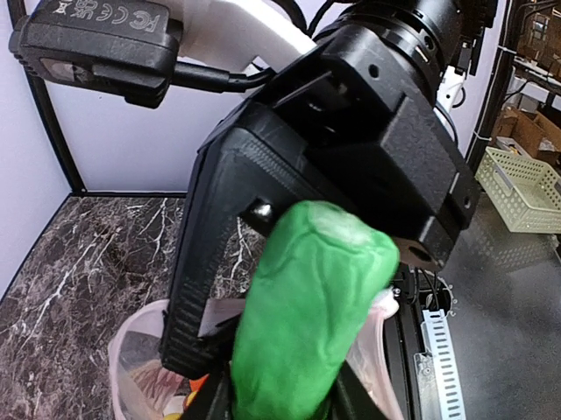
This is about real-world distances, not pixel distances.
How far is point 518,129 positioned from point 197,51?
350.1 centimetres

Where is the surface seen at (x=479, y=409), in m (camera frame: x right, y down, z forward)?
(0.290, 0.280, 0.288)

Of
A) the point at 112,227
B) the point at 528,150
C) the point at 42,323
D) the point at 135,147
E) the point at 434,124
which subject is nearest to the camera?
the point at 434,124

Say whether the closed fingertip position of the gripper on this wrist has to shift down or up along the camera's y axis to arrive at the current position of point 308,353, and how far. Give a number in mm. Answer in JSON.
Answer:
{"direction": "up", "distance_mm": 21}

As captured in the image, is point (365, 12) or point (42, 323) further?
point (42, 323)

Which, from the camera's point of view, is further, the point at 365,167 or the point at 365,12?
the point at 365,12

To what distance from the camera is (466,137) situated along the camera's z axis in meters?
0.561

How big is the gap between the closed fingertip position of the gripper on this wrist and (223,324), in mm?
25

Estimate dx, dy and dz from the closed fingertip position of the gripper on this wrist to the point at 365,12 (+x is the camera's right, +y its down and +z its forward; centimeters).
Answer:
(3.3, -13.1, 0.4)

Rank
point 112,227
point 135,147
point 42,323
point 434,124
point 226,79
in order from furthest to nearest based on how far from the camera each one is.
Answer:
point 135,147 → point 112,227 → point 42,323 → point 226,79 → point 434,124

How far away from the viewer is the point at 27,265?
494 mm

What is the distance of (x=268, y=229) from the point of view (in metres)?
0.087

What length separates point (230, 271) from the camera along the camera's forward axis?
496 millimetres

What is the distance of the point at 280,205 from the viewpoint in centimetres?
8.1

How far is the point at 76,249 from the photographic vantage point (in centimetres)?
53.2

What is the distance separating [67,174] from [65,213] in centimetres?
13.2

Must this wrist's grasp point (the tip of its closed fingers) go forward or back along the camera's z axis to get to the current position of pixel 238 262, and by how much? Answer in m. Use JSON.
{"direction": "forward", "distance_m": 0.419}

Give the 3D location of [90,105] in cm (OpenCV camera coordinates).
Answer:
(-41.7, -24.1, 57.2)

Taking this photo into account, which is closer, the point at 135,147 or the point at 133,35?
the point at 133,35

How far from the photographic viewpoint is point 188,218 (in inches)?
3.52

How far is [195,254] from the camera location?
8.1cm

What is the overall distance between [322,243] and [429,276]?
492mm

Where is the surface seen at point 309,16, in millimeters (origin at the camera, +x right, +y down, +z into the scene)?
(63, -336, 441)

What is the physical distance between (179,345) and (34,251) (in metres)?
0.668

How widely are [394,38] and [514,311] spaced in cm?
54.8

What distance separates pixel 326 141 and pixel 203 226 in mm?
39

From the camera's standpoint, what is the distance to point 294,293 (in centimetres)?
6.4
